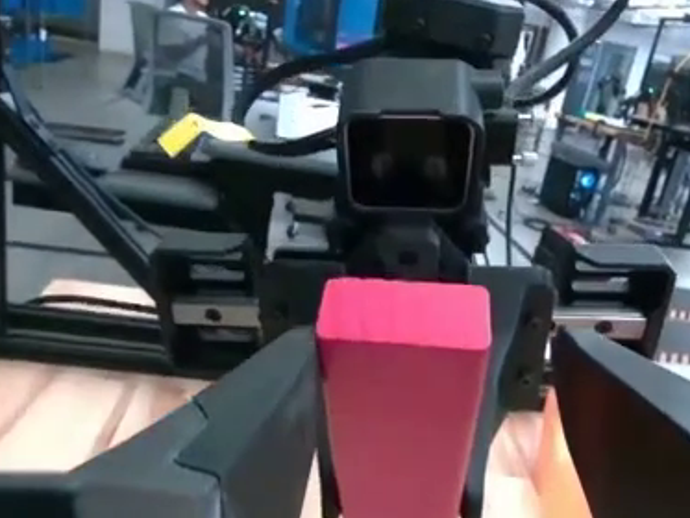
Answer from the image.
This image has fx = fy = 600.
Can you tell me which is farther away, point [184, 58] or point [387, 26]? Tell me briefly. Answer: It's point [184, 58].
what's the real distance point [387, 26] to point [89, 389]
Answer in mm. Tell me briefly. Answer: They're about 434 mm apart.
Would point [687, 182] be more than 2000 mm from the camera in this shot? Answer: Yes.
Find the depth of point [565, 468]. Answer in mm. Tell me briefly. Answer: Point [565, 468] sits about 495 mm away.
